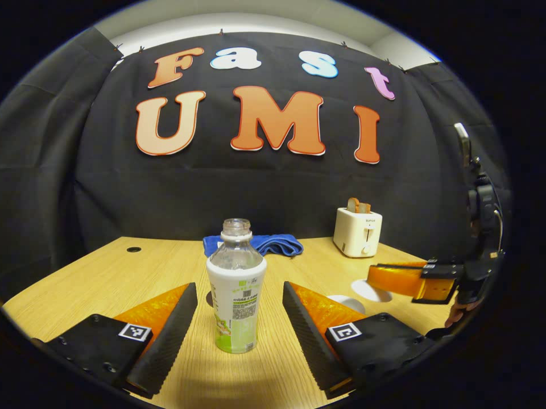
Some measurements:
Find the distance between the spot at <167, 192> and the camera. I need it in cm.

~57.2 cm

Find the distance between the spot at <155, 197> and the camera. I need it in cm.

~56.5 cm

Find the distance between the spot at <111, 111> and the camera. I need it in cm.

~47.2 cm

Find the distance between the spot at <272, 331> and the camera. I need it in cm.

~20.6 cm

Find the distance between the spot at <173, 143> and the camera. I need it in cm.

~55.3 cm

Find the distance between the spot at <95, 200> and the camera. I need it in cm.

~48.7 cm

